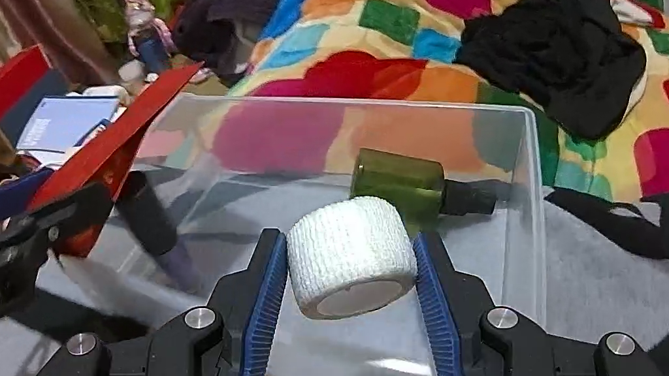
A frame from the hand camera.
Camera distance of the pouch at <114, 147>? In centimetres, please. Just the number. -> 17.5
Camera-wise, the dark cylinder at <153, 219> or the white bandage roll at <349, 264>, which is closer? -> white bandage roll
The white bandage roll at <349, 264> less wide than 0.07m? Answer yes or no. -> yes
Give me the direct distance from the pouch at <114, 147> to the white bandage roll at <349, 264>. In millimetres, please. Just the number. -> 140
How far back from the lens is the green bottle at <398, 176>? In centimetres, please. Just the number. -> 23.6
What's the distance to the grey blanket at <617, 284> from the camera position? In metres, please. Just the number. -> 0.185
